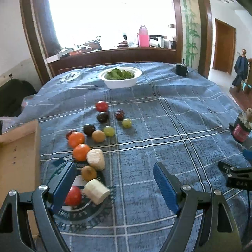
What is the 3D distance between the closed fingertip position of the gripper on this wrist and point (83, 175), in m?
0.084

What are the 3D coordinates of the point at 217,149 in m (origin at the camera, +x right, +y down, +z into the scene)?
(0.208, 0.048, 0.209)

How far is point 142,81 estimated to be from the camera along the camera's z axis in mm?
458

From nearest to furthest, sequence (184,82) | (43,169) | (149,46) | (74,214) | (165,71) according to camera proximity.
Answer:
(74,214)
(43,169)
(184,82)
(165,71)
(149,46)

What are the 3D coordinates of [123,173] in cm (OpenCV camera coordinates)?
(-0.3, 8.2, 19.4)

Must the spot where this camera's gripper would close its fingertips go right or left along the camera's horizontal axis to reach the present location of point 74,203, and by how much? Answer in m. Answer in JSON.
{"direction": "left", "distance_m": 0.063}

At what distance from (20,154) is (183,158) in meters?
0.389

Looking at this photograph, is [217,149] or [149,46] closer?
[217,149]

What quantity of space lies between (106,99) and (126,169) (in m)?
0.237

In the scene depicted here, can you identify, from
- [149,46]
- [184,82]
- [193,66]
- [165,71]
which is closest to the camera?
[184,82]

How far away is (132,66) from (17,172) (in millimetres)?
665

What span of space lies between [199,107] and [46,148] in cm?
44.6

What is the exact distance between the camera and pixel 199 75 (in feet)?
1.582

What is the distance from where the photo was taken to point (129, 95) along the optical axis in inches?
14.71

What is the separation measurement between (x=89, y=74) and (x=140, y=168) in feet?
1.812

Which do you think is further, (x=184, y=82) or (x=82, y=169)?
(x=184, y=82)

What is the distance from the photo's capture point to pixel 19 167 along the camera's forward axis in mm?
187

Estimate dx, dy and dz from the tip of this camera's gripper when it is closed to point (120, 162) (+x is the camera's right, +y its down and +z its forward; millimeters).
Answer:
(3, 26, 83)

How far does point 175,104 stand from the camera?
1.053 feet

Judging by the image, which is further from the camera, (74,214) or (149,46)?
(149,46)

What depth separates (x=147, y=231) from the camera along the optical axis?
0.391 ft

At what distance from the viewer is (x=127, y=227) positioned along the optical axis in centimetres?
12.6

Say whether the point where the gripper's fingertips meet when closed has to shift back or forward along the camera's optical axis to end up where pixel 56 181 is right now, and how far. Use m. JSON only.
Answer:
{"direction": "back", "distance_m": 0.057}

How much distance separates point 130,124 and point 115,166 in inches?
4.12

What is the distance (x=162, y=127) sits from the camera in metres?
0.270

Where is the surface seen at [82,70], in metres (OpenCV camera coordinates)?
(-0.242, -0.329, 0.612)

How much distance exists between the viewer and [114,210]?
0.484ft
